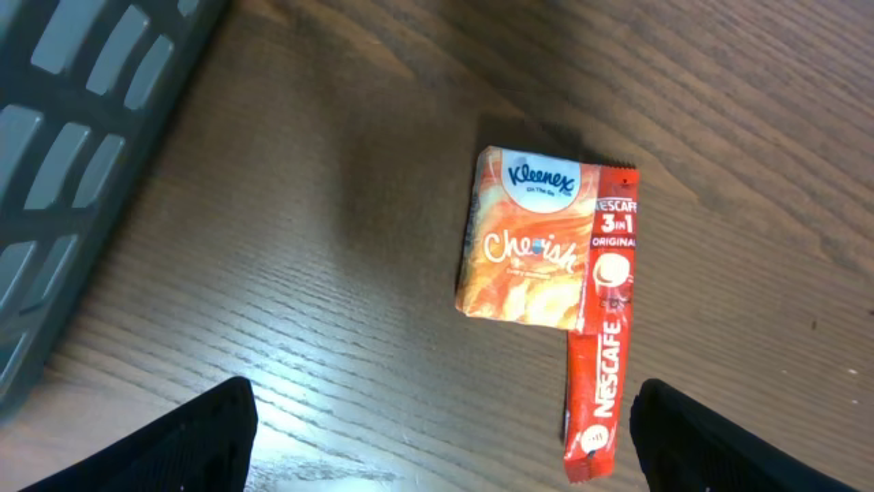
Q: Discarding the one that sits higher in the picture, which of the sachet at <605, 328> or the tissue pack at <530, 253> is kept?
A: The sachet.
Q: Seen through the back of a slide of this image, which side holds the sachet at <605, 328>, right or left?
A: Left.
